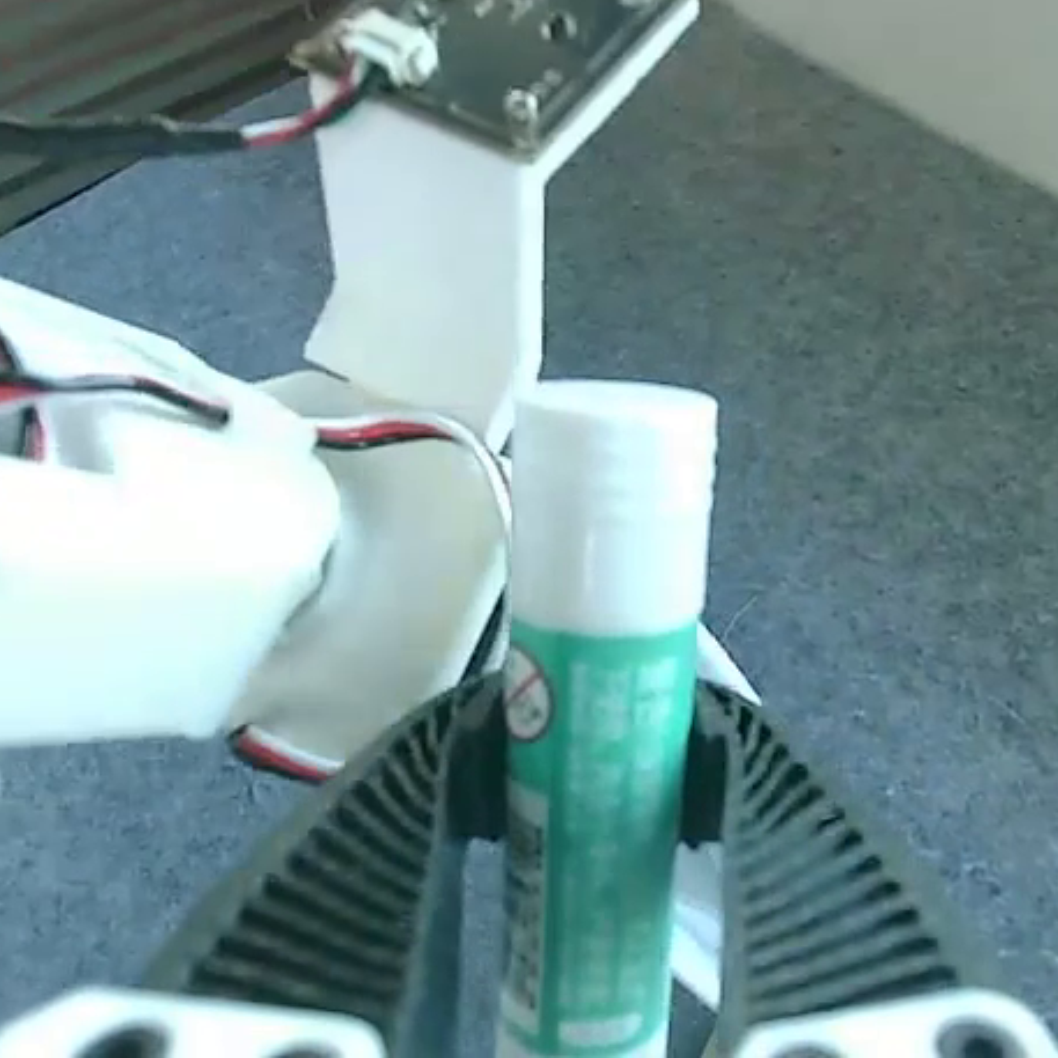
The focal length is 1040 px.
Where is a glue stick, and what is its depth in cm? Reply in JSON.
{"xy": [614, 457], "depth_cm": 10.4}
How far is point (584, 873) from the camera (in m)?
0.113
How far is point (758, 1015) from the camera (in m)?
0.078
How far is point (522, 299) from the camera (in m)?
0.141
